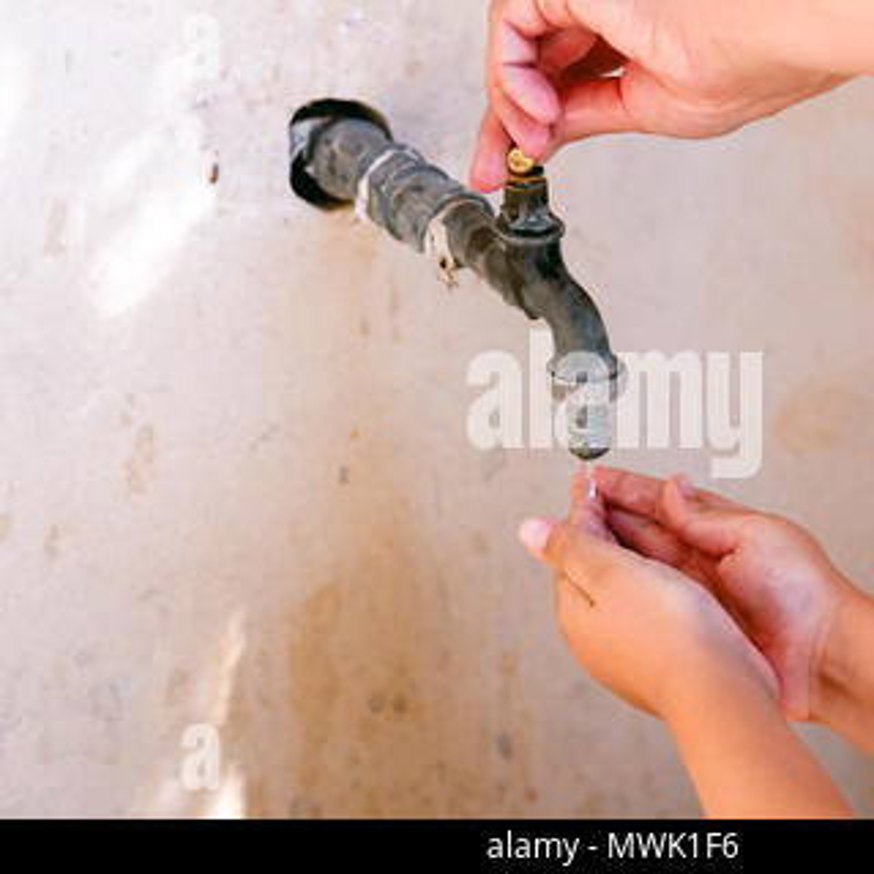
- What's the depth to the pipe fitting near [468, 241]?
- Maybe 780 mm.
